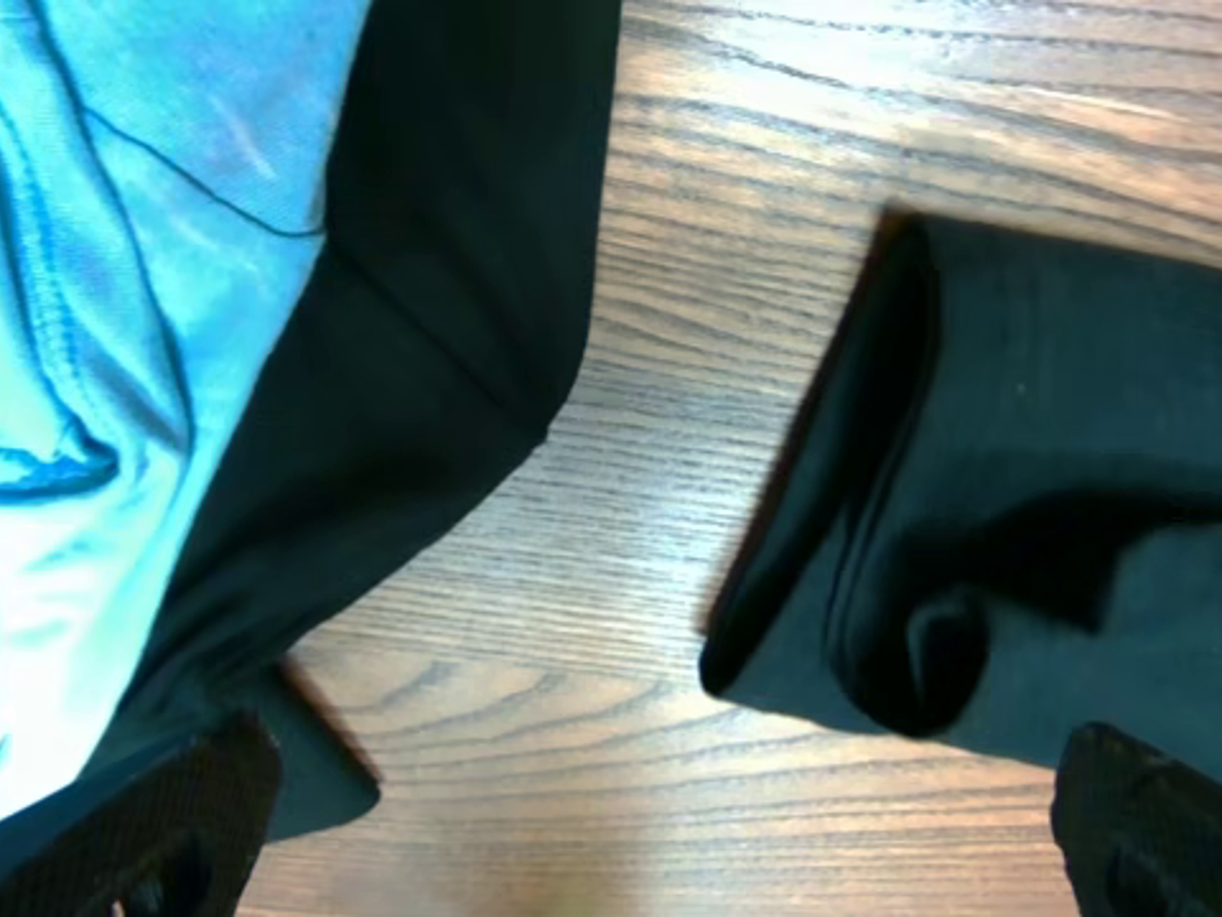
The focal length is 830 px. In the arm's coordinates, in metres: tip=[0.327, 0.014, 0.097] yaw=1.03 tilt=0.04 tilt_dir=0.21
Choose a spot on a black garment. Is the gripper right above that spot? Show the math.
Black garment: at (1118, 513)
Spot straight below the gripper: (651, 390)
Gap right in the picture: about 0.106 m
Gap up in the picture: about -0.023 m
Picture right, in the arm's axes = (cos(yaw), sin(yaw)) = (cos(1.03), sin(1.03)) = (0.515, 0.857)
Picture up, in the arm's axes = (-sin(yaw), cos(yaw)) = (-0.857, 0.515)
Move = gap right * picture right + gap up * picture up = 0.106 * (0.515, 0.857) + (-0.023) * (-0.857, 0.515) = (0.074, 0.079) m
New position = tip + move = (0.327, 0.014) + (0.074, 0.079) = (0.401, 0.093) m
Distance to move = sqrt(0.074^2 + 0.079^2) = 0.108 m
Lined up (within 0.02 m)? 0.108 >= 0.02, so no
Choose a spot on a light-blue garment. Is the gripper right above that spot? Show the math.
Light-blue garment: at (90, 136)
Spot straight below the gripper: (651, 390)
Gap right in the picture: about -0.098 m
Gap up in the picture: about 0.057 m
Picture right, in the arm's axes = (cos(yaw), sin(yaw)) = (cos(1.03), sin(1.03)) = (0.515, 0.857)
Picture up, in the arm's axes = (-sin(yaw), cos(yaw)) = (-0.857, 0.515)
Move = gap right * picture right + gap up * picture up = -0.098 * (0.515, 0.857) + 0.057 * (-0.857, 0.515) = (-0.099, -0.055) m
New position = tip + move = (0.327, 0.014) + (-0.099, -0.055) = (0.228, -0.041) m
Distance to move = sqrt((-0.099)^2 + (-0.055)^2) = 0.113 m
Lined up (within 0.02 m)? 0.113 >= 0.02, so no
